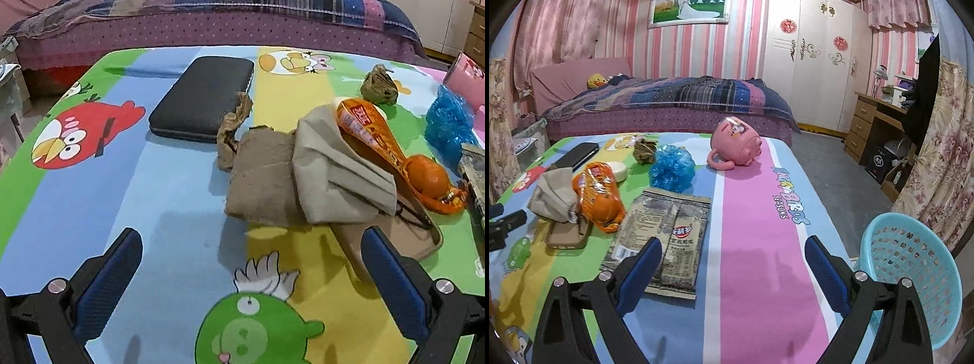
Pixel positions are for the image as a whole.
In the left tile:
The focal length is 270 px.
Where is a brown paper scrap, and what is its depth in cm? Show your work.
Position in the image: (263, 179)
Endpoints: (265, 225), (273, 129)
Apparent size = sqrt((273 - 265)**2 + (225 - 129)**2) = 96 px
Physical size ~ 5.8 cm
Distance = focal length * physical size / apparent size = 270 * 5.8 / 96 = 16.3 cm
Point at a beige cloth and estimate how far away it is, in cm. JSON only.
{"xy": [337, 170], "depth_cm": 14.8}
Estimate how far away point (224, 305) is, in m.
0.133
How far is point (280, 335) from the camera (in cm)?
12.0
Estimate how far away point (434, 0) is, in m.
1.785
